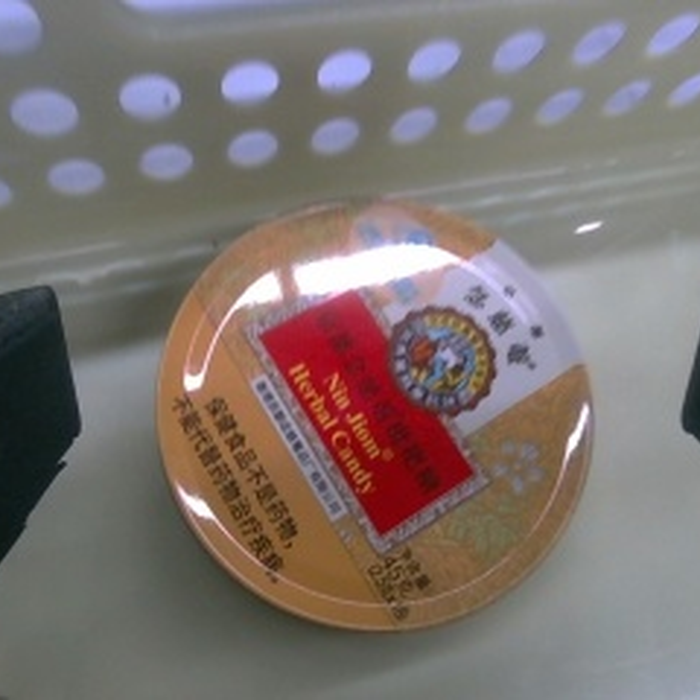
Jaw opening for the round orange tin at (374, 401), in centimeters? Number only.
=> 6.8
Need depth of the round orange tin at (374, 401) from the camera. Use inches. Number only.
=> 3.9
